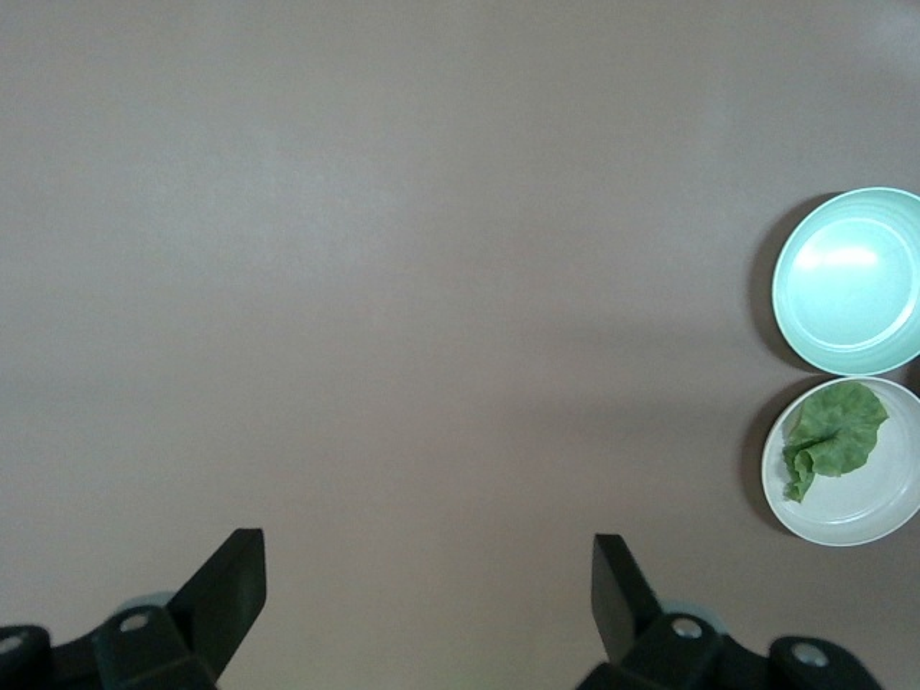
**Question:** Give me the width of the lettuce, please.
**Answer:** About 4.7in.

